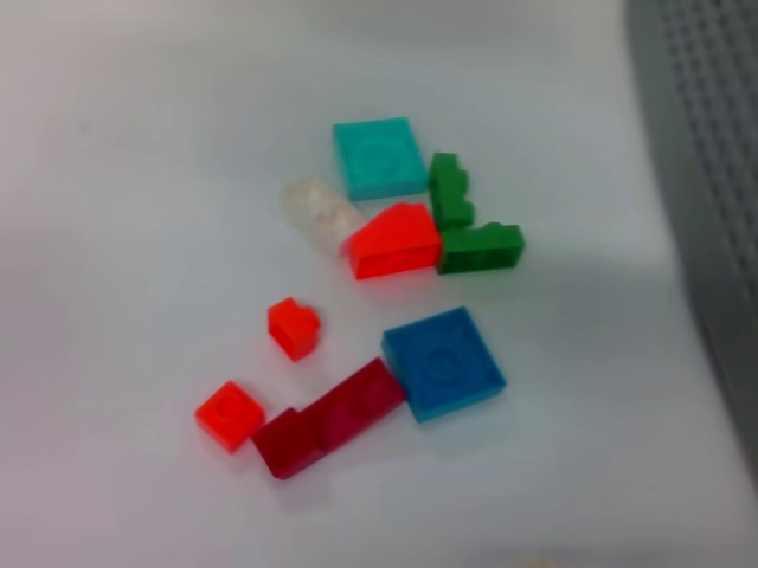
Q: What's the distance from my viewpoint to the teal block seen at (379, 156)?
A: 28 cm.
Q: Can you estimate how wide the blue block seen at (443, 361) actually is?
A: 3 cm.
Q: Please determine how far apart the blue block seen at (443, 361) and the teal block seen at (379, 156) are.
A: 9 cm.
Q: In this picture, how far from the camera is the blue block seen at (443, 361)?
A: 24 cm.
